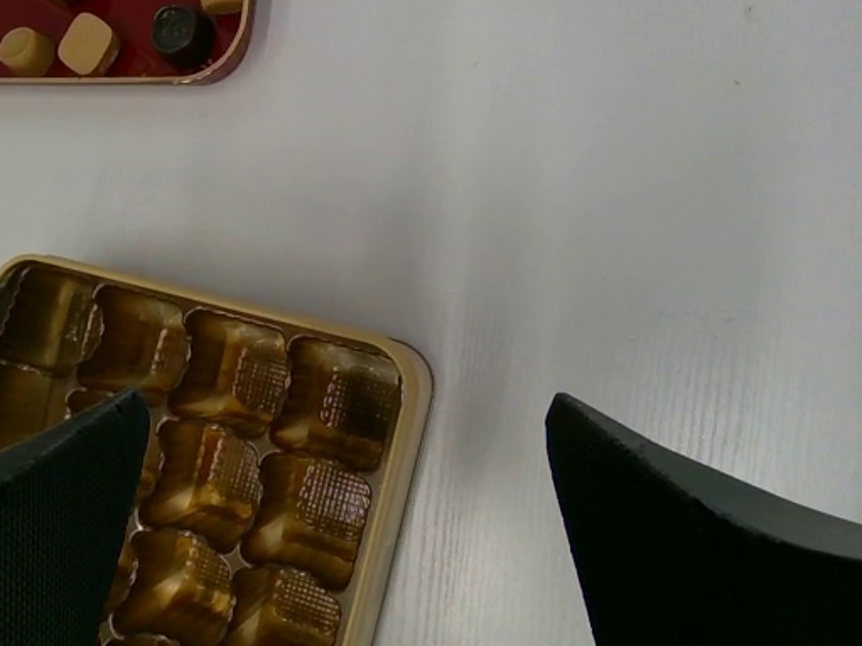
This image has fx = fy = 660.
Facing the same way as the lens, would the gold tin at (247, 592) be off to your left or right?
left

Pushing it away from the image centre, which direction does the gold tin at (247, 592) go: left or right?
left

